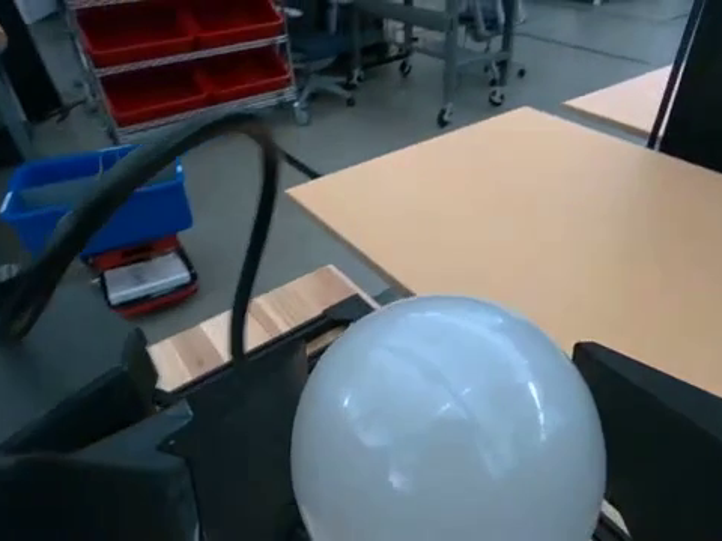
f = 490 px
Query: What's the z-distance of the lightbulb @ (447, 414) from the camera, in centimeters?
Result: Looks like 8.0 centimeters.
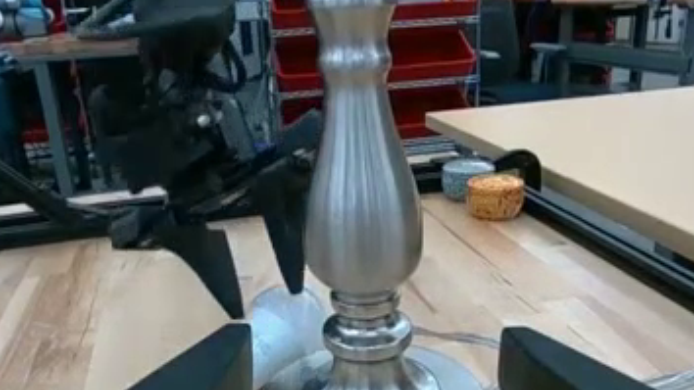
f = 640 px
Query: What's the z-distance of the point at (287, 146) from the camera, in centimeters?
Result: Looks like 40.4 centimeters.
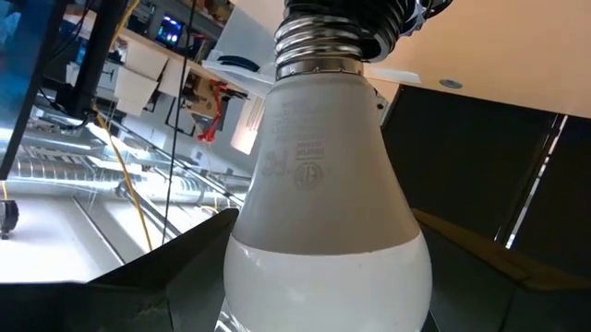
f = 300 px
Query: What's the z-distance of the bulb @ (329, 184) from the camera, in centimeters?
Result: Looks like 8.2 centimeters.
